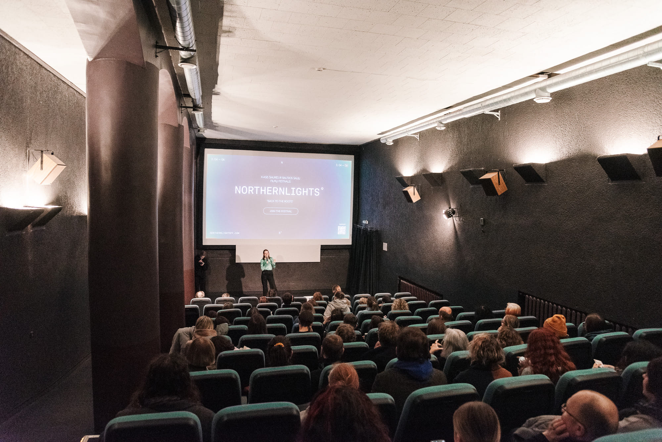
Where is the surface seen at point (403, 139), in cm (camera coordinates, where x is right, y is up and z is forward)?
(177, 200, 1030)

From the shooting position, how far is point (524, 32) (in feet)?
13.4

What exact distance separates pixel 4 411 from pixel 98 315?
5.18 ft

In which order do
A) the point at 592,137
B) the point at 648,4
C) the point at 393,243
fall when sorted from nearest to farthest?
the point at 648,4, the point at 592,137, the point at 393,243

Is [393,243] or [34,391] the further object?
[393,243]

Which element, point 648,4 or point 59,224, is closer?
point 648,4

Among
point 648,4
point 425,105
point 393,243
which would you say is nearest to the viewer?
point 648,4

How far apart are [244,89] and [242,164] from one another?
5181mm

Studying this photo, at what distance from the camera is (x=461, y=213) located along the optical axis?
25.8ft

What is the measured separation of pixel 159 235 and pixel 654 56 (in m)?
6.53

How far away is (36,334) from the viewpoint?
190 inches

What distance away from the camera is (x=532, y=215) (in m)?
6.05

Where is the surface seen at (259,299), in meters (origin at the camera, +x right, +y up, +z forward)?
(-1.67, -1.84, 9.82)

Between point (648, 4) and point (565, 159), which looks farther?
point (565, 159)

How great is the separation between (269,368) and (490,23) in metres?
3.59

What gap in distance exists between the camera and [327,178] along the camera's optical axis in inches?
488

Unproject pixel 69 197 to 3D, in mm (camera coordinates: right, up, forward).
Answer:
(-3719, 334, 5977)

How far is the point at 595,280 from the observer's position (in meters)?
5.01

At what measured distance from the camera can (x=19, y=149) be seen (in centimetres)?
446

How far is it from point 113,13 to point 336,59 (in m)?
2.52

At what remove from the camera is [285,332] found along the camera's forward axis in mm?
4898

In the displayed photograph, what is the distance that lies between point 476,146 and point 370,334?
4.47m

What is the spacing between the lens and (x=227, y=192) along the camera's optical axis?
11.9 m
